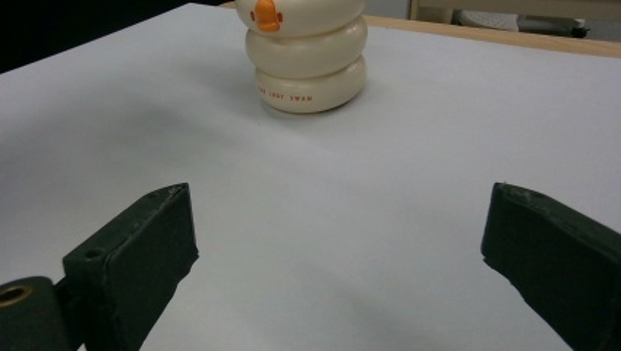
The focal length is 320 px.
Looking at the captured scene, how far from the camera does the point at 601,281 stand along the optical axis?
62mm

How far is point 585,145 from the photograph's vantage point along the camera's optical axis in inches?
8.42

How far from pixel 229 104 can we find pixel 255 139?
0.069m

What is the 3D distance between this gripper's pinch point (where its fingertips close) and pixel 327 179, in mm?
105

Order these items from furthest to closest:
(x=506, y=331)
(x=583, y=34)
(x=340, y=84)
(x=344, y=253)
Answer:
(x=583, y=34), (x=340, y=84), (x=344, y=253), (x=506, y=331)

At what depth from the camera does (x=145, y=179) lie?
236 mm

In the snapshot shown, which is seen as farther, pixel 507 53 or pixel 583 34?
pixel 583 34

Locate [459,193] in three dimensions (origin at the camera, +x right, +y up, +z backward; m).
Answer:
(0.092, -0.012, -0.196)

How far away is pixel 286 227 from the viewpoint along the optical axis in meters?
0.191

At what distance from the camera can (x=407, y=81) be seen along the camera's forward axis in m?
0.302

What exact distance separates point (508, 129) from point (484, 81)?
7.6cm

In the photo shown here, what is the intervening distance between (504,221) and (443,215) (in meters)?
0.105

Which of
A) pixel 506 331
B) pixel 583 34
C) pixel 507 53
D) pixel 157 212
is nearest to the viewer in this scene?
pixel 157 212

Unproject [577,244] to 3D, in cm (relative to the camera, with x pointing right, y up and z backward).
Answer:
(5.5, -1.4, -6.5)

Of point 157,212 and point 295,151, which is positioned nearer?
point 157,212

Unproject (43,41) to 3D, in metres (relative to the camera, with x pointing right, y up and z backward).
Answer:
(-0.552, 0.277, -0.655)

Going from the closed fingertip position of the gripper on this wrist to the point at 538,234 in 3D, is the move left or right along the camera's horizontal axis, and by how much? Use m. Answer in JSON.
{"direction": "right", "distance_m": 0.045}

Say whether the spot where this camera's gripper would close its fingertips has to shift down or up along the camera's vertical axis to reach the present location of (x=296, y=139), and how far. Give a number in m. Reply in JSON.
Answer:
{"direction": "up", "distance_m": 0.035}

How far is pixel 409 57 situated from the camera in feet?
1.107

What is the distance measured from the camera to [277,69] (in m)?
0.249

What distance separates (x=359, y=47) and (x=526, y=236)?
8.41 inches

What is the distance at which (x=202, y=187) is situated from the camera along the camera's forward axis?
22.3cm

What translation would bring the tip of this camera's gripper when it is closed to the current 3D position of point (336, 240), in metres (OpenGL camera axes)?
(0.006, -0.030, -0.068)

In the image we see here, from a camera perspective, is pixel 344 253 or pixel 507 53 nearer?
pixel 344 253

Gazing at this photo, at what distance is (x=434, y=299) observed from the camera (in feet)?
0.493

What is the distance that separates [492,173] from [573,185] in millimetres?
44

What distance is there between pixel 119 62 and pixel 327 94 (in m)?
0.319
